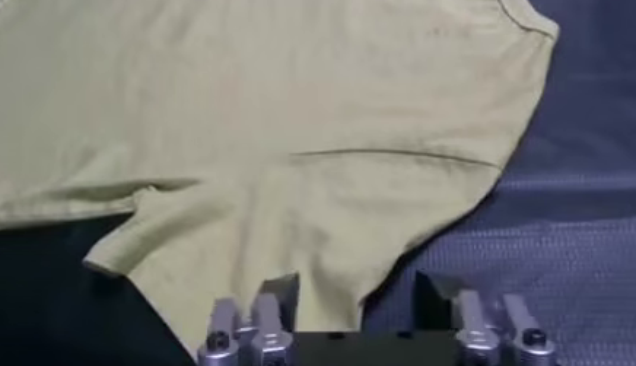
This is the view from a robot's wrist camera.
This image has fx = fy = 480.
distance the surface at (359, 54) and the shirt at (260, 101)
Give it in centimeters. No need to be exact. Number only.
8

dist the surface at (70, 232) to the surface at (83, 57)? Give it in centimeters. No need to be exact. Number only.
20

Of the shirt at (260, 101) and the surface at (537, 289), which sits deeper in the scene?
shirt at (260, 101)

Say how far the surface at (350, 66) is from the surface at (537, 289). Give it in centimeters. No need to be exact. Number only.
20

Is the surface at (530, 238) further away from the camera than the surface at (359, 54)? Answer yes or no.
No.

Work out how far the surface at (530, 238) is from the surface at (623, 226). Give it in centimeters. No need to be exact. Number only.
5

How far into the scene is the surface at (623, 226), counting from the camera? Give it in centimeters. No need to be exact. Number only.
23

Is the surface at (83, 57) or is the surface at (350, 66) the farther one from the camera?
surface at (83, 57)

